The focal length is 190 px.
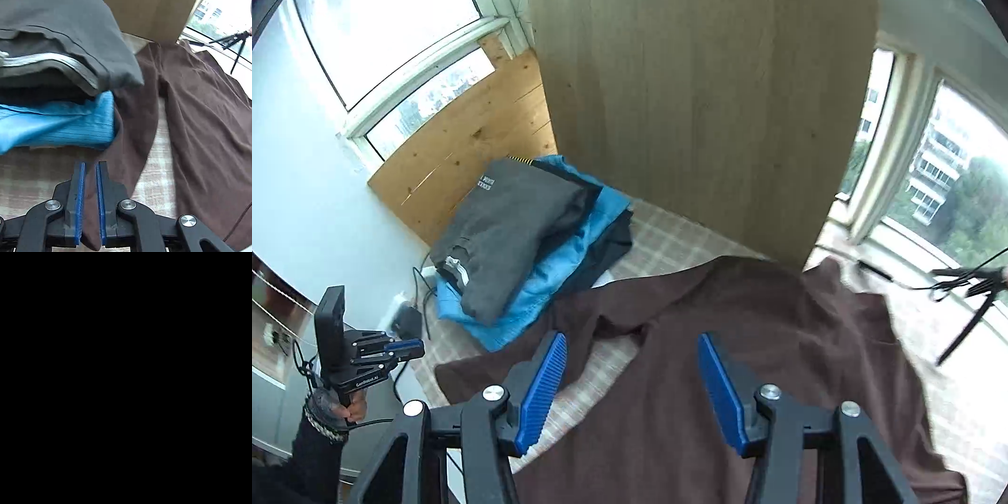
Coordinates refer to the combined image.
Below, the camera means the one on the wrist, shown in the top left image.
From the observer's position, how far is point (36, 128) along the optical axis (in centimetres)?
16.3

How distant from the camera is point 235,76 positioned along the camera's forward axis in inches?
23.71

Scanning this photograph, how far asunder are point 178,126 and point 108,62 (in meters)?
0.211

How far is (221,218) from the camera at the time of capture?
28.9cm

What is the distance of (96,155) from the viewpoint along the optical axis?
258 millimetres

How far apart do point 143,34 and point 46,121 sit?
1.377ft

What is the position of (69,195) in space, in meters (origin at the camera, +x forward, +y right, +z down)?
(0.084, -0.025, 0.033)

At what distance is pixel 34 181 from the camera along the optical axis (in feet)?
0.683

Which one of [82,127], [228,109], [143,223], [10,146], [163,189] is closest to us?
[143,223]

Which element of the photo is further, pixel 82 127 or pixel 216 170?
pixel 216 170

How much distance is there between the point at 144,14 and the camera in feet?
1.446

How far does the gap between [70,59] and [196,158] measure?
270mm

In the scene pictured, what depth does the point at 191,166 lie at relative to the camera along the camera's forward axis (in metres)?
0.311

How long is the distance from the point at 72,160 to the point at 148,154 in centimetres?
11.0

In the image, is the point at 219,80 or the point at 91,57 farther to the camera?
the point at 219,80

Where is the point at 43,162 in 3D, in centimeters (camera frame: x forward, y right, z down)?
(22.3, -10.2, 4.8)

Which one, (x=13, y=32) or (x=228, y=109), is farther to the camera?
(x=228, y=109)

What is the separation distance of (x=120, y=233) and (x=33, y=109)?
146 mm

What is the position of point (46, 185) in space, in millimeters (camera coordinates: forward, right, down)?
(212, -93, 73)

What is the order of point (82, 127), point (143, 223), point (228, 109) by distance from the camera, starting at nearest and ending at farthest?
1. point (143, 223)
2. point (82, 127)
3. point (228, 109)

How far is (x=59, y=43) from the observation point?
6.38 inches

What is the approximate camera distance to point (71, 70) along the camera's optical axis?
16.0cm

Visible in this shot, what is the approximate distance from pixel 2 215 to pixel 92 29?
0.774ft
